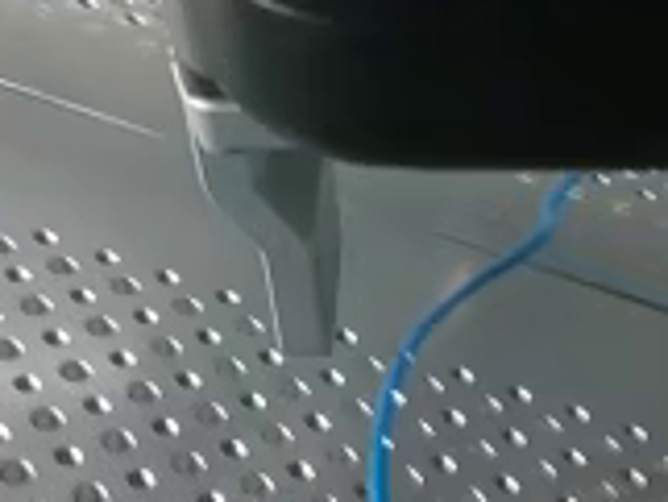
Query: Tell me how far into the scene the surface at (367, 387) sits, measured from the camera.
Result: 0.393 m
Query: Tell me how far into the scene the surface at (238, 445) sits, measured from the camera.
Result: 0.366 m
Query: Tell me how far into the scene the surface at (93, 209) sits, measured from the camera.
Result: 0.428 m
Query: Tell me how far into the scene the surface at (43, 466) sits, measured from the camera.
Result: 0.345 m
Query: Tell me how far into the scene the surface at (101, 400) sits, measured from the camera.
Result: 0.367 m
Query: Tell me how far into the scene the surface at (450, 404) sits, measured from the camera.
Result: 0.396 m
